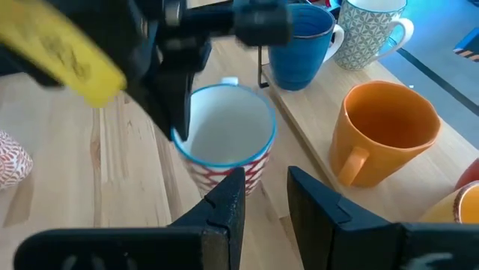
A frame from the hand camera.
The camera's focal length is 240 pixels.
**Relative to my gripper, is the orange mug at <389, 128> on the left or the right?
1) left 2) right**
2

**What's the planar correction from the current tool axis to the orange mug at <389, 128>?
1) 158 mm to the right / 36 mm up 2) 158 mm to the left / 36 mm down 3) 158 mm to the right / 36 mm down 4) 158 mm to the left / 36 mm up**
3

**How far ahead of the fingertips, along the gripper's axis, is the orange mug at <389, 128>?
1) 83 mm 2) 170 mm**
2

